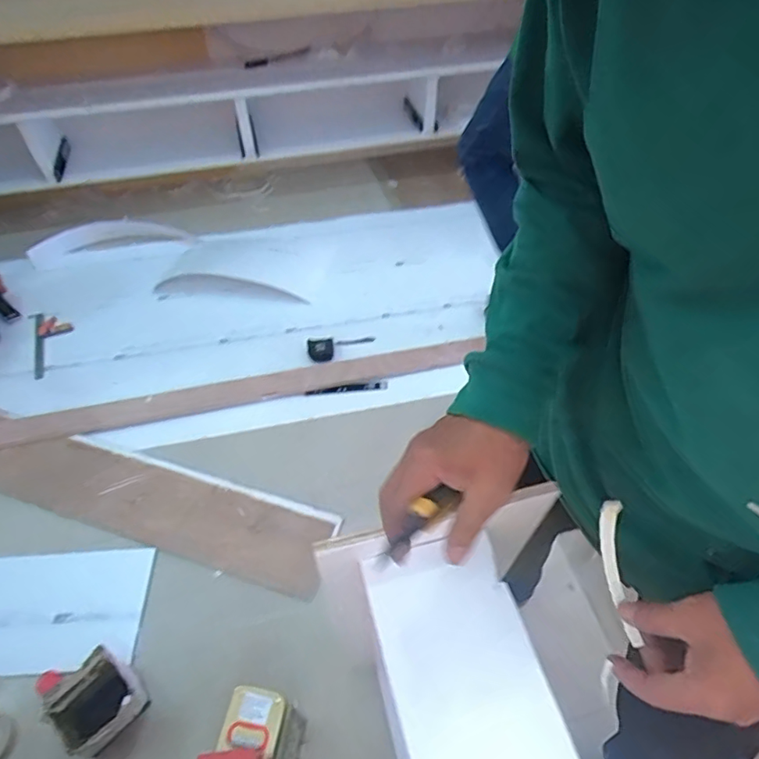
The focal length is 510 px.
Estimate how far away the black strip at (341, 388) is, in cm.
147.9
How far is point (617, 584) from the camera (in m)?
0.40
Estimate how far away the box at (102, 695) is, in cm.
94.9
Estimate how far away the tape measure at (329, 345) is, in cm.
157.6
